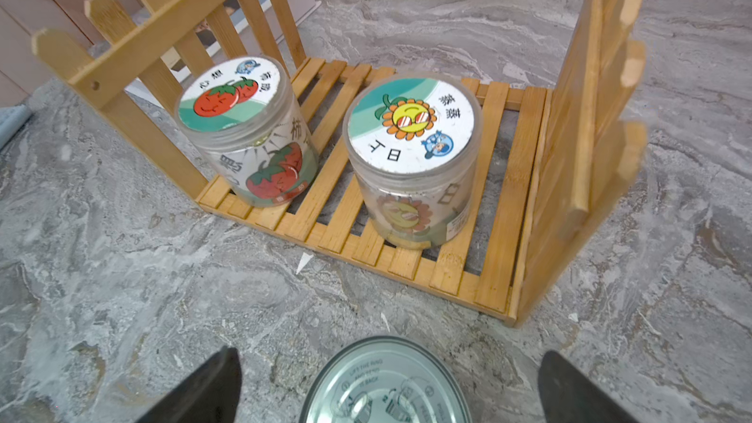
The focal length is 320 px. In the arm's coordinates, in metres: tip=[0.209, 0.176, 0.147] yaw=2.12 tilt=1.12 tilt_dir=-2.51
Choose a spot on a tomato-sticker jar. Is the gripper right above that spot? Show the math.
Tomato-sticker jar: pixel (236, 110)
Going straight down, the gripper lands at: (410, 392)
Gap right in the image ≈ -0.110 m
Gap up in the image ≈ 0.151 m
Image right, in the arm's axes = (cos(yaw), sin(yaw)) = (cos(2.12), sin(2.12)) = (-0.522, 0.853)
Image up, in the arm's axes = (-sin(yaw), cos(yaw)) = (-0.853, -0.522)
Move = gap right × image right + gap up × image up = -0.110 × (-0.522, 0.853) + 0.151 × (-0.853, -0.522) = (-0.071, -0.173) m
New position = tip + move = (0.209, 0.176) + (-0.071, -0.173) = (0.138, 0.003) m
Length of the move = √((-0.071)² + (-0.173)²) = 0.187 m
Lined up (within 0.02 m)? 0.187 ≥ 0.02, so no
